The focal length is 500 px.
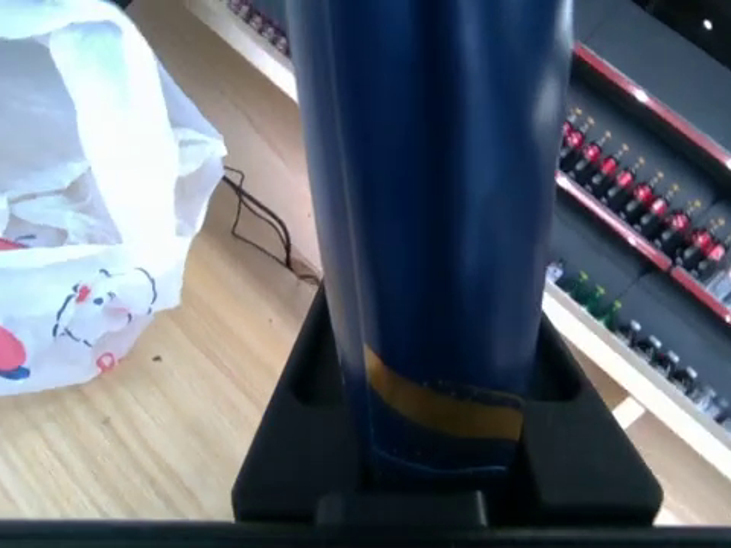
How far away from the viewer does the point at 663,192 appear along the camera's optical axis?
181.2 centimetres

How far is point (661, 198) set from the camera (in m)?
1.78

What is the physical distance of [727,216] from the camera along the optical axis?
1747mm

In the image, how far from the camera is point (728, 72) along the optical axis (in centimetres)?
177.7

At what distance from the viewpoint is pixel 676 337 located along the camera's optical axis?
190.7cm

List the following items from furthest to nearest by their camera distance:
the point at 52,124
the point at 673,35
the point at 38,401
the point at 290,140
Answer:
1. the point at 673,35
2. the point at 290,140
3. the point at 52,124
4. the point at 38,401

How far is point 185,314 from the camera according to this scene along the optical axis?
38.9cm

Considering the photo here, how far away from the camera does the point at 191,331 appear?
1.239 feet

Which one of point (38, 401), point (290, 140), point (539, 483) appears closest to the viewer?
point (539, 483)

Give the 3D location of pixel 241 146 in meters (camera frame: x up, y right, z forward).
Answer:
(0.164, -0.159, 0.647)

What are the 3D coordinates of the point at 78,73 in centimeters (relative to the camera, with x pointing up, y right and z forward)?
(12.9, -18.4, 32.4)

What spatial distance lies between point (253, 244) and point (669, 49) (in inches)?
77.20

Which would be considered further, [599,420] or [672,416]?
[672,416]

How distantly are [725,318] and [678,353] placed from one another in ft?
0.96

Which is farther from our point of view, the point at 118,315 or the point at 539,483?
the point at 118,315

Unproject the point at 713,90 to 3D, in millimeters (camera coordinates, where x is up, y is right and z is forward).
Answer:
(673, 1274, 1765)

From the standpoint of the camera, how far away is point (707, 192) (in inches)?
69.11

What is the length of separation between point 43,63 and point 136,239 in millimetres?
167

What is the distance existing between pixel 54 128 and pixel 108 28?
11.1 centimetres

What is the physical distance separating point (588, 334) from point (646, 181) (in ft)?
5.46

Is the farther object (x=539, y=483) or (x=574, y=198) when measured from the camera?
(x=574, y=198)

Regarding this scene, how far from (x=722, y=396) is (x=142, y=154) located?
2.24m

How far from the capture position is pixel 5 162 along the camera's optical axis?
15.23 inches
